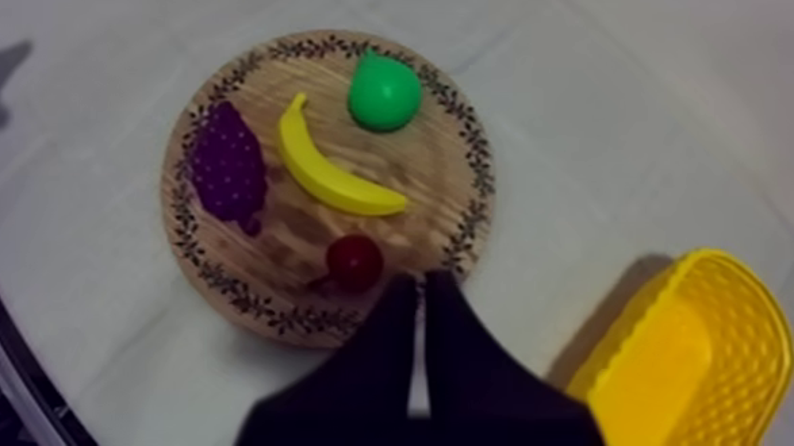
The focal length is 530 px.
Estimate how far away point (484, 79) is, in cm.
52.8
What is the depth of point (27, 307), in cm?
36.5
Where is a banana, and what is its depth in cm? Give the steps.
Pixel: (352, 193)
Edges: (281, 117), (376, 215)
Span in the image = √((376 - 281)² + (215 - 117)²) = 136 px
Physical span ≈ 12.1 cm
Distance from the camera = focal length · physical span / span in the image = 530 · 12.1 / 136 = 47.2 cm
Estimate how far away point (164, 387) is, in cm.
37.7
